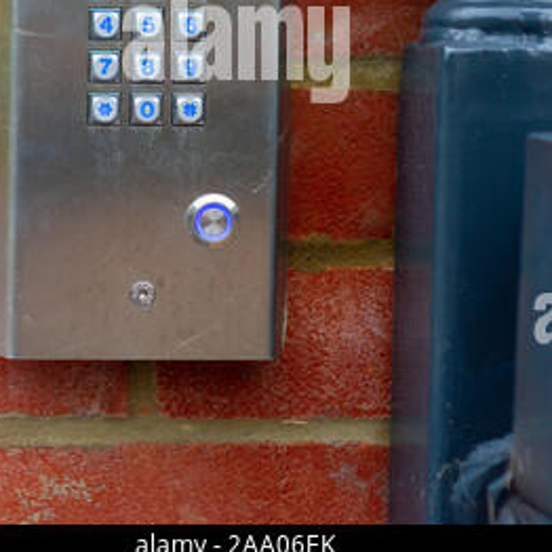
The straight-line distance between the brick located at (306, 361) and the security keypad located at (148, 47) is 6 inches.
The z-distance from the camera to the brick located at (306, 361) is 31 inches.
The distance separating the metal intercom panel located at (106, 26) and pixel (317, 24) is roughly 4 inches.
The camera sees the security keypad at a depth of 29 inches.
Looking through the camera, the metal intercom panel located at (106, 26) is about 29 inches away.
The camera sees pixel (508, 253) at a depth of 28 inches.
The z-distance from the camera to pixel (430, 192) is 28 inches.
